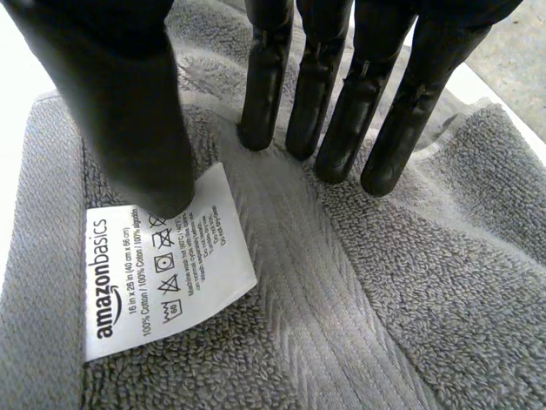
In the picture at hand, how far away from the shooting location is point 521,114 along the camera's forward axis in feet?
2.02

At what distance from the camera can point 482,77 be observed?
669mm

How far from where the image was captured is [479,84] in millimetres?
634

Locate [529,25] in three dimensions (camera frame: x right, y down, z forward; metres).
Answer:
(0.458, -0.320, 0.607)

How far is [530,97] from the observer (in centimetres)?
60.5

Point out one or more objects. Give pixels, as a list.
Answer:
- white care label (162, 265)

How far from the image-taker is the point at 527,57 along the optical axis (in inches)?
24.00

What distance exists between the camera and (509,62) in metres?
0.63

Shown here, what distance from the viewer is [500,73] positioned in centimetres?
64.5

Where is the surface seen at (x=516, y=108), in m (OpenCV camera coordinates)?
(0.447, -0.177, 0.623)

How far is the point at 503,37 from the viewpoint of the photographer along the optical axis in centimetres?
63.9
